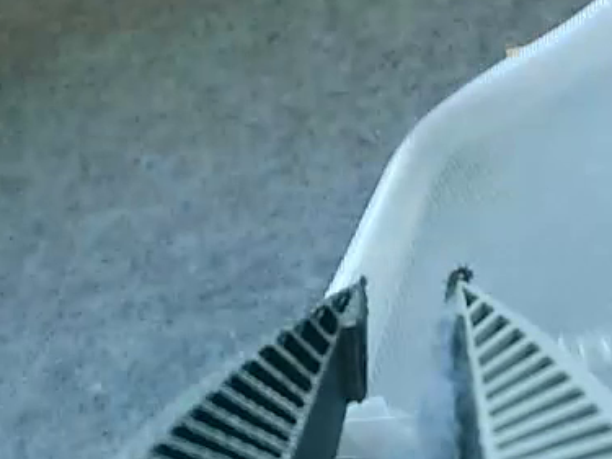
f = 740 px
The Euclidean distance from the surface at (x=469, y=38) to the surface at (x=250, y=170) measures 113 mm.
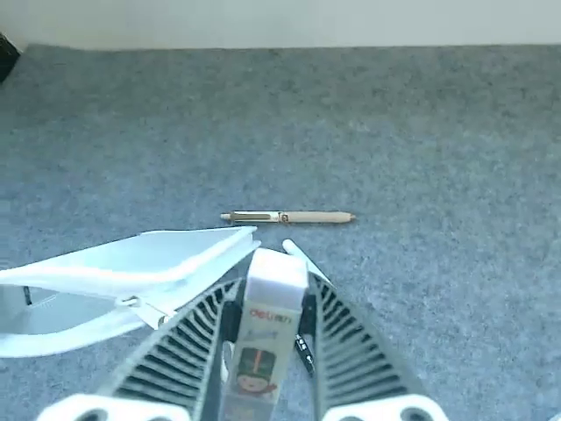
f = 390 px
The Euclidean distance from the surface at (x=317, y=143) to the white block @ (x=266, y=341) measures 345 mm.
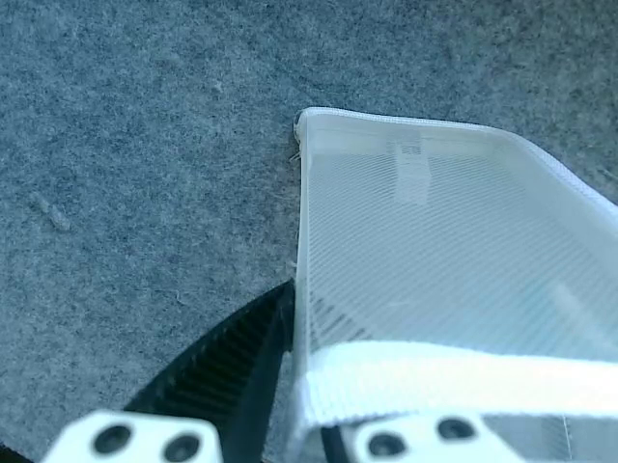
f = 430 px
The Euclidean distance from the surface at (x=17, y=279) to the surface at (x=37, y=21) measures 155 mm.
